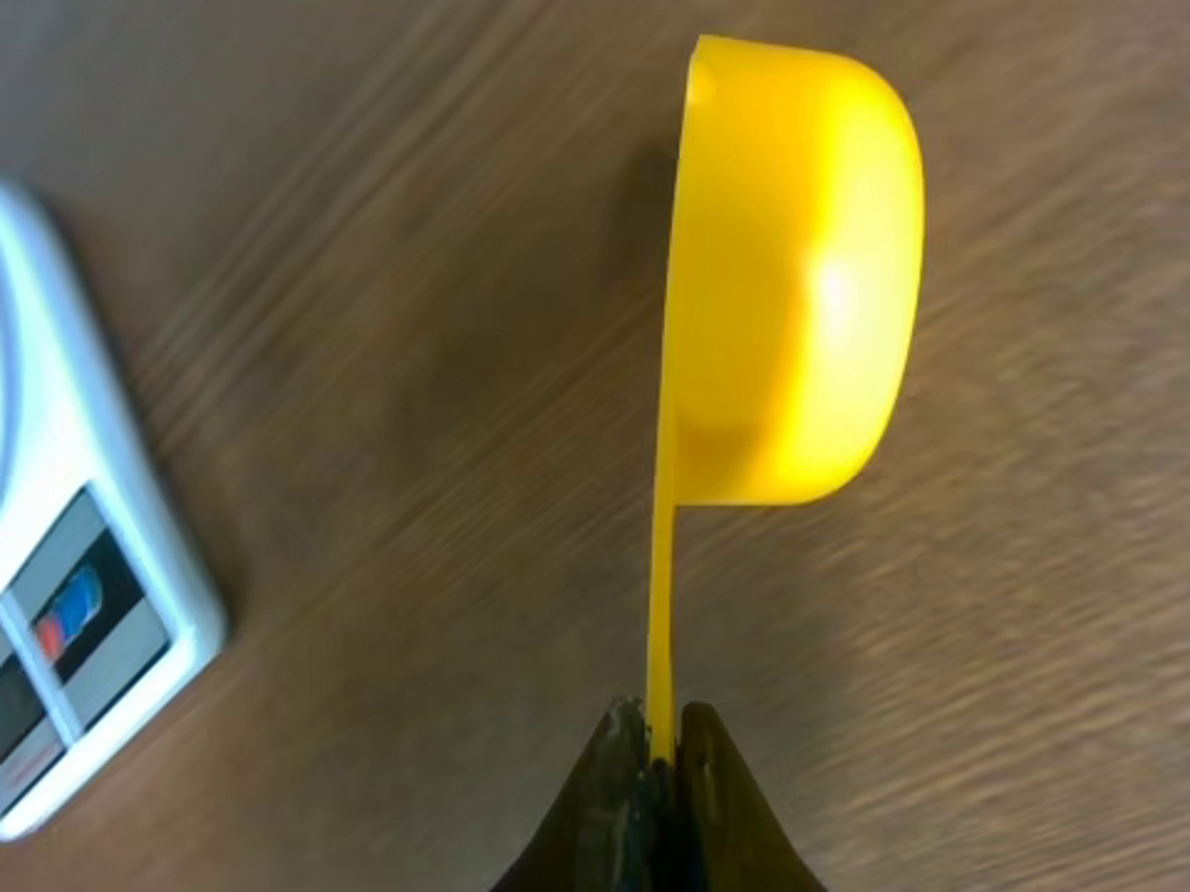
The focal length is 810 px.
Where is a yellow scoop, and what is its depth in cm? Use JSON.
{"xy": [797, 189], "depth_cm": 10.5}
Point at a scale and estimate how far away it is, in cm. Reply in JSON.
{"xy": [53, 598], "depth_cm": 25.0}
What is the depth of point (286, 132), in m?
0.222
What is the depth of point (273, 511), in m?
0.226
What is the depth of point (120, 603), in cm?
23.5
